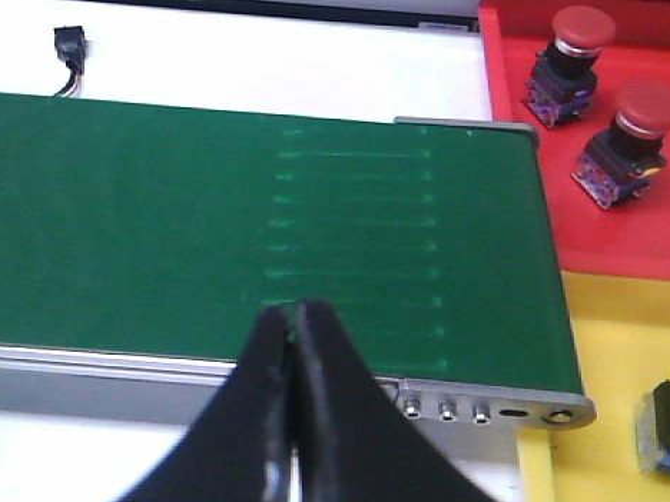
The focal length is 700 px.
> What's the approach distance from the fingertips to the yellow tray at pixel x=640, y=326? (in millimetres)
232 millimetres
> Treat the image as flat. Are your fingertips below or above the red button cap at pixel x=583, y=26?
below
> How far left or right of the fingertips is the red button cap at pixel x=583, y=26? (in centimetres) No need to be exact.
right by 17 centimetres
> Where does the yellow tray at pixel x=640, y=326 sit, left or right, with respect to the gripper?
right
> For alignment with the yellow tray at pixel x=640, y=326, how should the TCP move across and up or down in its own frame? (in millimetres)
right by 184 millimetres / down by 144 millimetres
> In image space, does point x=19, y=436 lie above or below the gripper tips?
below
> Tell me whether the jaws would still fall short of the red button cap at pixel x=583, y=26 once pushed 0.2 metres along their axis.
yes
